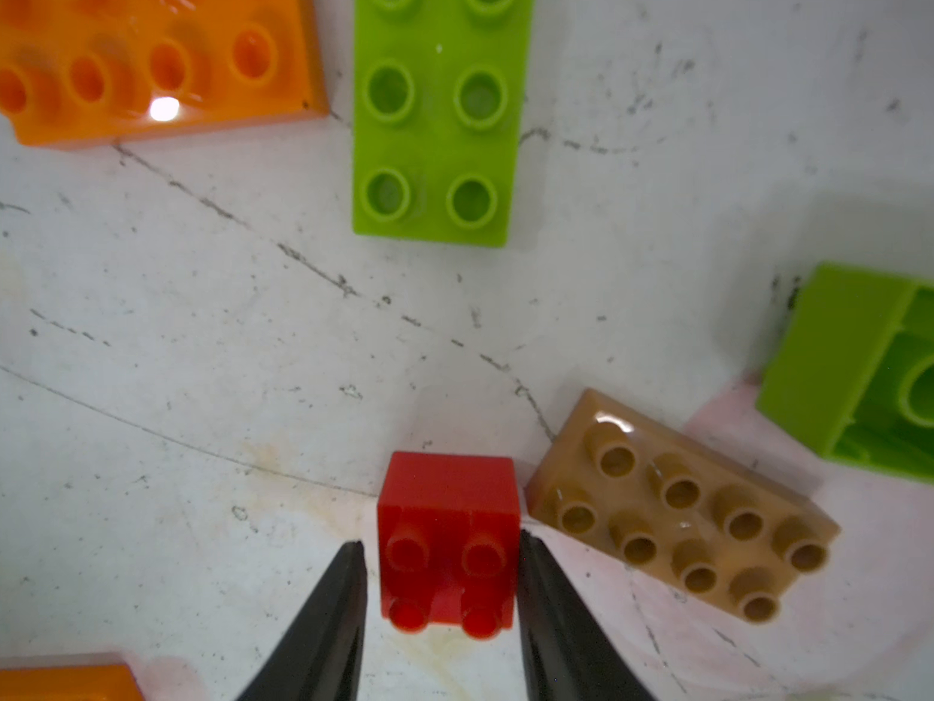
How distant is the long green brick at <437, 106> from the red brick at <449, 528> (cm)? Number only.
8.0
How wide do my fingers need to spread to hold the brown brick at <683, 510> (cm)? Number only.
3.3
